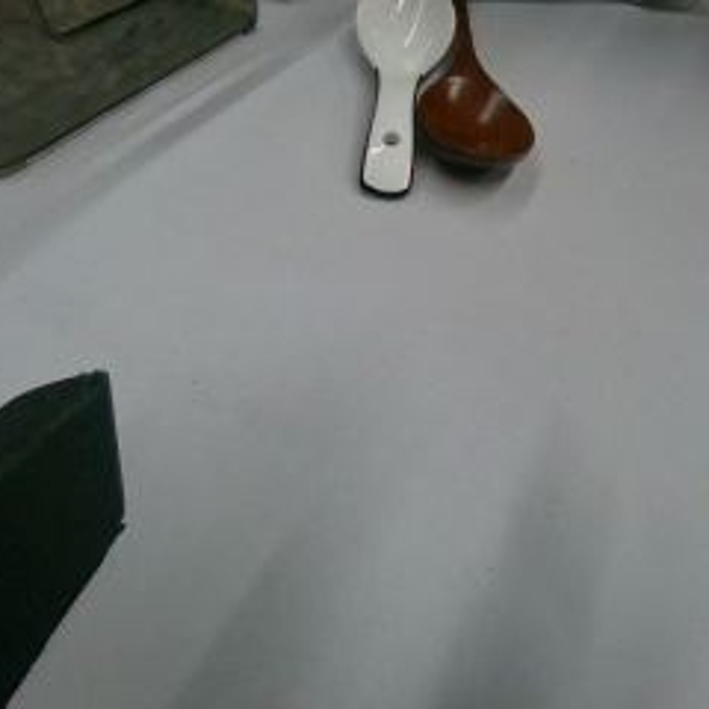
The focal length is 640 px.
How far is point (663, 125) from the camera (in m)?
0.264
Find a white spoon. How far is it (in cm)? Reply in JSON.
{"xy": [394, 90], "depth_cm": 23.4}
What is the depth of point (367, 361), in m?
0.167
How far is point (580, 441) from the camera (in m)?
0.158
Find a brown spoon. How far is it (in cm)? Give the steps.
Pixel: (474, 122)
Edges: (417, 119), (493, 78)
Size in pixels = sqrt((493 - 417)^2 + (119 - 78)^2) = 86 px
Actual size: about 3.0 cm
Depth = focal length * actual size / size in pixels = 640 * 3.0 / 86 = 22.3 cm
